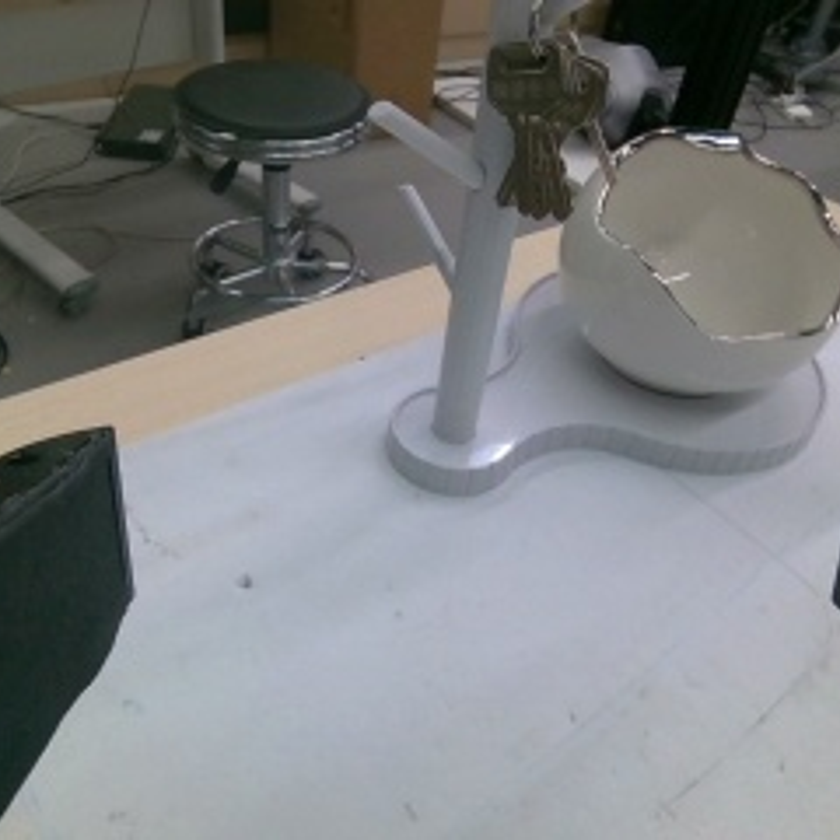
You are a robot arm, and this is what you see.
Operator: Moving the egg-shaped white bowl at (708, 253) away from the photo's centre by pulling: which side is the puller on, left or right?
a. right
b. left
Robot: a
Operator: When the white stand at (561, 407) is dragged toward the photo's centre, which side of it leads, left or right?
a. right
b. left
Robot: b
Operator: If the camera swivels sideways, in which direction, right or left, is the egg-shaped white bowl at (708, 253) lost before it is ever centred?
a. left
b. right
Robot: a
